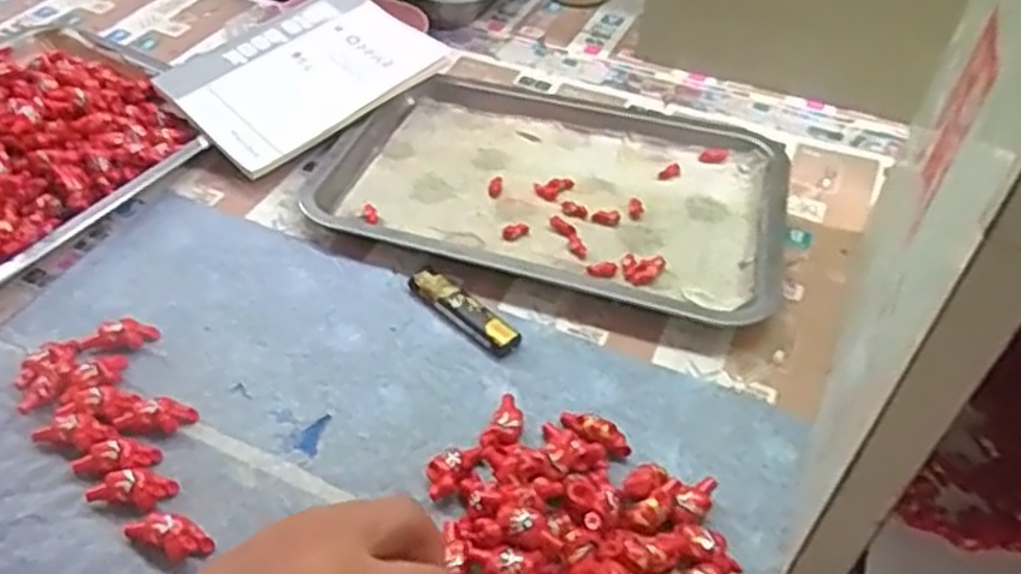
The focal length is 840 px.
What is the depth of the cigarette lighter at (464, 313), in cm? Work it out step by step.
Edges: (413, 273), (514, 350)
True span ~ 7.8 cm
Span in the image = sqrt((514 - 413)**2 + (350 - 273)**2) = 127 px
Distance from the camera = focal length * true span / span in the image = 840 * 7.8 / 127 = 51.6 cm
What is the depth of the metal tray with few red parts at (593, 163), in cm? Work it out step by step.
Edges: (335, 144), (783, 258)
True span ~ 33.9 cm
Span in the image = sqrt((783 - 335)**2 + (258 - 144)**2) = 462 px
Distance from the camera = focal length * true span / span in the image = 840 * 33.9 / 462 = 61.6 cm
